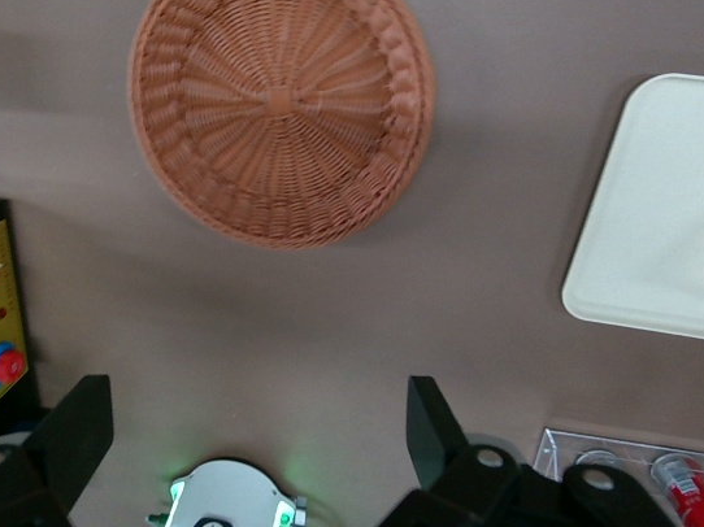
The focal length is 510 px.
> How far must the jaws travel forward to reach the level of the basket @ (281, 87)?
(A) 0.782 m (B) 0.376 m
(B)
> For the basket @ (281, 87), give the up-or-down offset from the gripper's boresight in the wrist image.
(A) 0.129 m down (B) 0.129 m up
(B)
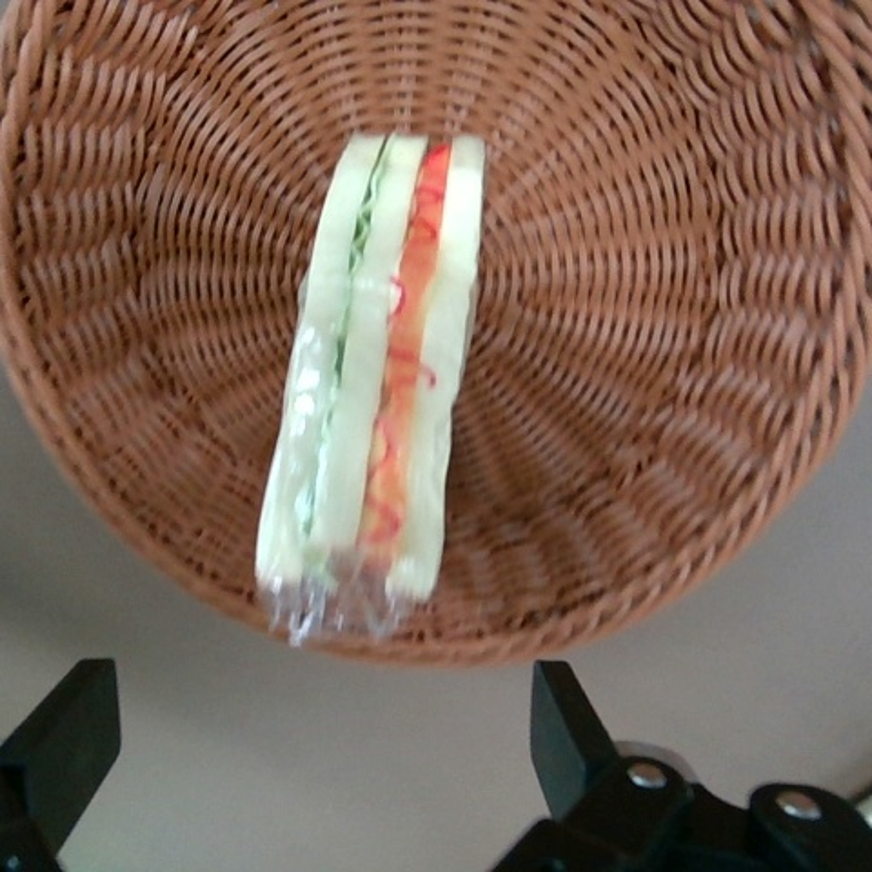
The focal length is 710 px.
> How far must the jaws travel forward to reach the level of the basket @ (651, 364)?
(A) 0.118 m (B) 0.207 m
(A)
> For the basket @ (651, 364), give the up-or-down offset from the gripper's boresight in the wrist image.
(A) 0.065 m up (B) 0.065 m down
(A)
